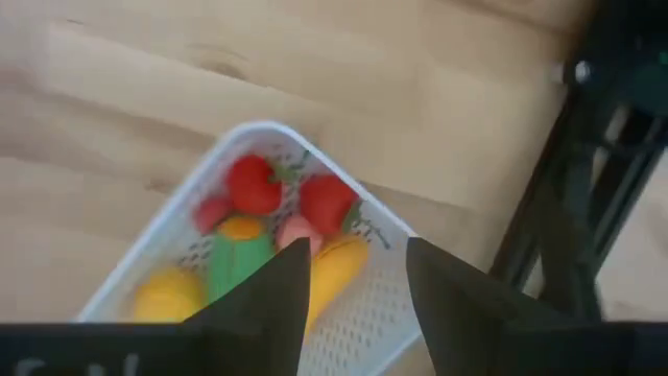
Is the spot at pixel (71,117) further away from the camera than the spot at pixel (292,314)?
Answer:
yes
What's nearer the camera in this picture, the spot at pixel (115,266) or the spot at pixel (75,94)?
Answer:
the spot at pixel (75,94)
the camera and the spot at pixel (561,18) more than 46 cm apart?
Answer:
no
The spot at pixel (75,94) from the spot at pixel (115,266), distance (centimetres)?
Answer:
about 12.5 cm
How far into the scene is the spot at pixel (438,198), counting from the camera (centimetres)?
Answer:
about 25.8 cm
